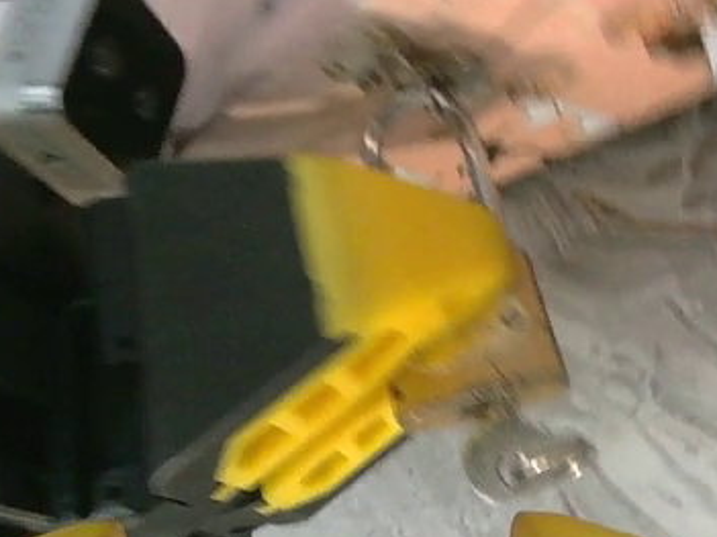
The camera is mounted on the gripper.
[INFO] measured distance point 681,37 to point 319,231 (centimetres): 8.2
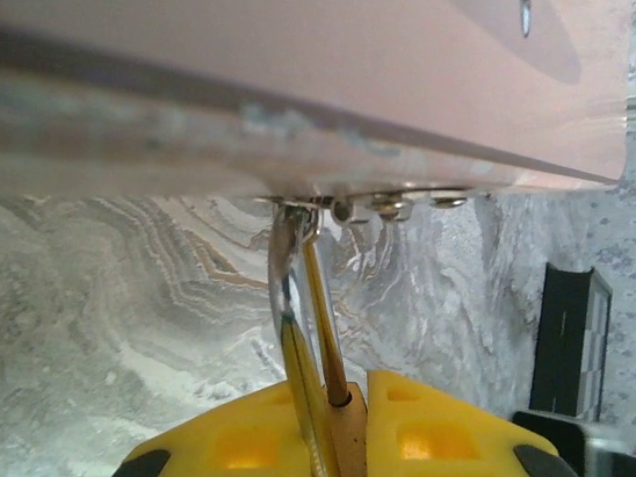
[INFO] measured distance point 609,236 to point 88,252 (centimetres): 78.8
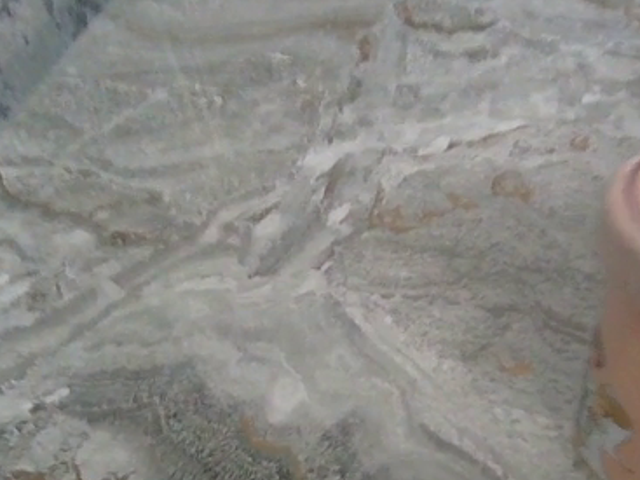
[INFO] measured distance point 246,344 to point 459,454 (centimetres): 7.4
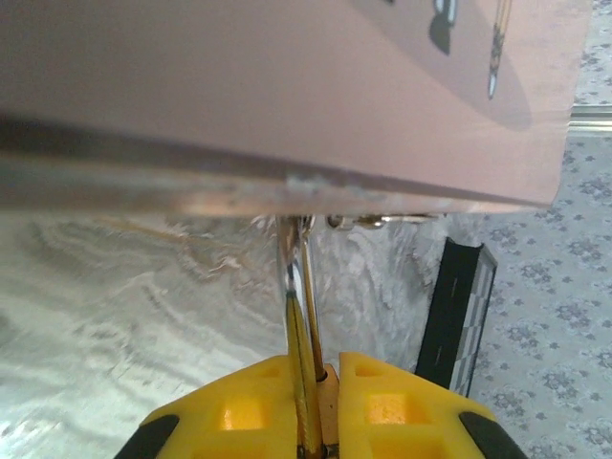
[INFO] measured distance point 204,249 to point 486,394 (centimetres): 67.0
